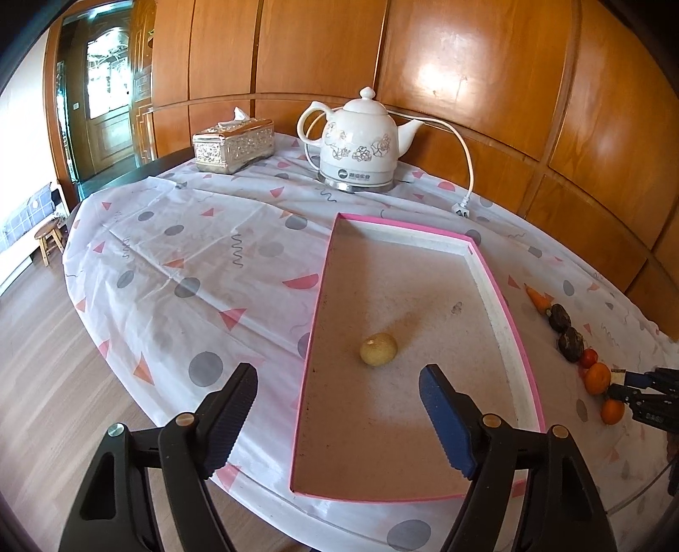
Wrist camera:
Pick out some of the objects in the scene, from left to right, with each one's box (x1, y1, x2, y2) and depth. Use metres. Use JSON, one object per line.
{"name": "ornate tissue box", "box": [192, 108, 274, 174], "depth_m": 0.439}
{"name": "white pink shallow box", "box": [290, 214, 544, 502], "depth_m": 0.166}
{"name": "white ceramic electric kettle", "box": [297, 87, 423, 192], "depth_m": 0.391}
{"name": "yellow potato", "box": [359, 332, 398, 367], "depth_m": 0.196}
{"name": "orange carrot", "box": [525, 284, 551, 315], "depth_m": 0.282}
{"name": "dark brown mushroom", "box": [546, 304, 571, 334], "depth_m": 0.262}

